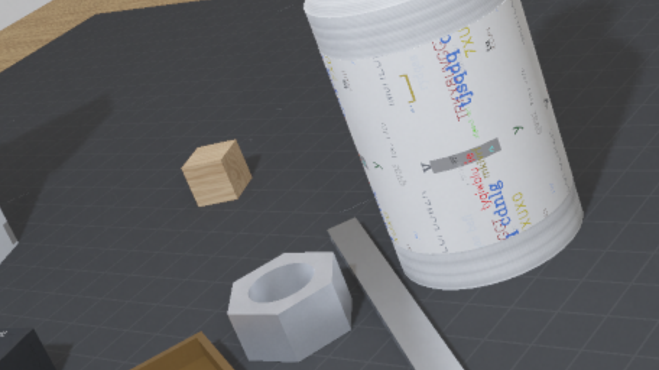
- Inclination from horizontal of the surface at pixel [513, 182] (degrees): 90
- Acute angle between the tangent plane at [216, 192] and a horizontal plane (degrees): 90
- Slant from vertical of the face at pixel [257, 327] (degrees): 0
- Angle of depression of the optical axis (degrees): 23
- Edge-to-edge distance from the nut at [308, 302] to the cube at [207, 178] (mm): 119
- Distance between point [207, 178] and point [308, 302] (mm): 165
